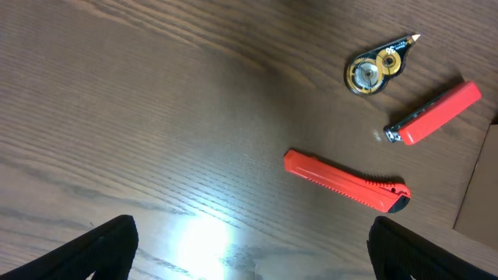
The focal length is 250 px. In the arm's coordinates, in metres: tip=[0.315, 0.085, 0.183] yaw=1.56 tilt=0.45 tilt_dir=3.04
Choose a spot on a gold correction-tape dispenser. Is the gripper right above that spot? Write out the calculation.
Gold correction-tape dispenser: at (377, 65)
Going straight down, the gripper lands at: (241, 168)
Error right in the image ≈ 0.149 m
Error up in the image ≈ 0.118 m
Image right, in the arm's axes = (cos(yaw), sin(yaw)) = (cos(1.56), sin(1.56)) = (0.011, 1.000)
Image up, in the arm's axes = (-sin(yaw), cos(yaw)) = (-1.000, 0.011)
Move = error right · image right + error up · image up = 0.149 · (0.011, 1.000) + 0.118 · (-1.000, 0.011) = (-0.116, 0.150) m
New position = tip + move = (0.315, 0.085) + (-0.116, 0.150) = (0.199, 0.235) m
Length of the move = √((-0.116)² + 0.150²) = 0.190 m
Lined up (within 0.02 m)? 0.190 ≥ 0.02, so no
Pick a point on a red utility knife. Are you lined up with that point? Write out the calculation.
Red utility knife: at (386, 197)
Going straight down, the gripper lands at: (241, 168)
Error right in the image ≈ 0.161 m
Error up in the image ≈ -0.028 m
Image right, in the arm's axes = (cos(yaw), sin(yaw)) = (cos(1.56), sin(1.56)) = (0.011, 1.000)
Image up, in the arm's axes = (-sin(yaw), cos(yaw)) = (-1.000, 0.011)
Move = error right · image right + error up · image up = 0.161 · (0.011, 1.000) + (-0.028) · (-1.000, 0.011) = (0.030, 0.161) m
New position = tip + move = (0.315, 0.085) + (0.030, 0.161) = (0.345, 0.246) m
Length of the move = √(0.030² + 0.161²) = 0.164 m
Lined up (within 0.02 m)? 0.164 ≥ 0.02, so no
